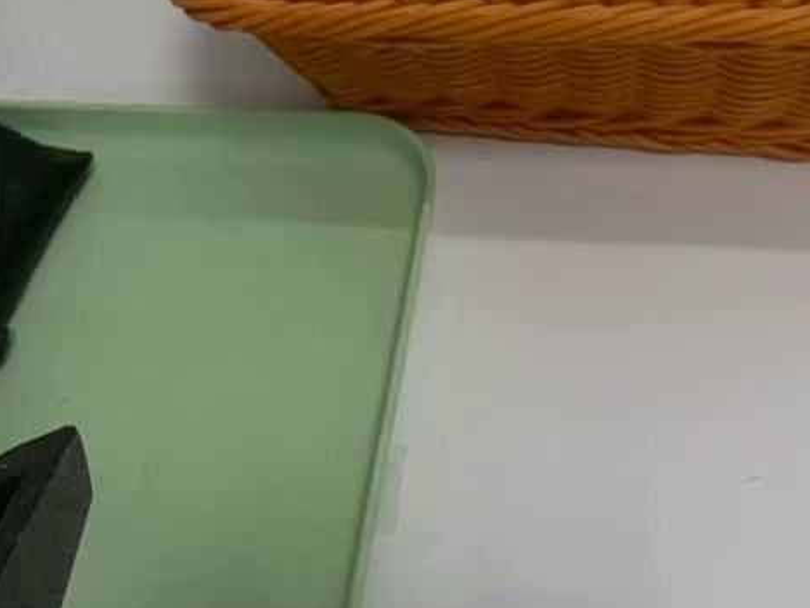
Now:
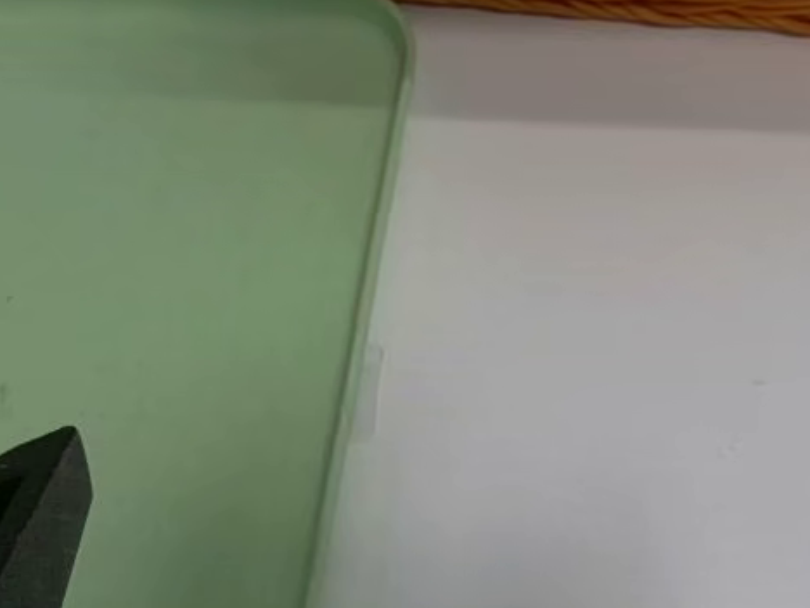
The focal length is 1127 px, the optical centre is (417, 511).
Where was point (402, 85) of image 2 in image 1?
[423, 207]
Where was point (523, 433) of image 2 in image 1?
[536, 526]
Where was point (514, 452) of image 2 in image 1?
[528, 543]
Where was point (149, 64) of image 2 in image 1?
[192, 189]
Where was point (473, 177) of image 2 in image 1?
[488, 290]
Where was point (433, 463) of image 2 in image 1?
[452, 553]
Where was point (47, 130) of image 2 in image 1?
[99, 249]
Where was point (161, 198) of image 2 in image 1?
[202, 310]
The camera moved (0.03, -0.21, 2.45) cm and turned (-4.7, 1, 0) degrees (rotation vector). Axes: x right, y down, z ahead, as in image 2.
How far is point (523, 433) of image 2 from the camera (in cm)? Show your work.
Same point in image 1: (536, 526)
Lens distortion: small
Corrected for the turn = (536, 526) rotated by (4.7, -1, 0) degrees = (516, 433)
Parallax in x = 516 - 523 = -7 px, too small to triangulate
Depth by eye ≈ 31.9 cm
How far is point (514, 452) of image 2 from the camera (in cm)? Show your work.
Same point in image 1: (528, 543)
Lens distortion: small
Corrected for the turn = (528, 543) rotated by (4.7, -1, 0) degrees = (508, 451)
Parallax in x = 508 - 514 = -6 px, too small to triangulate
Depth by eye ≈ 31.7 cm
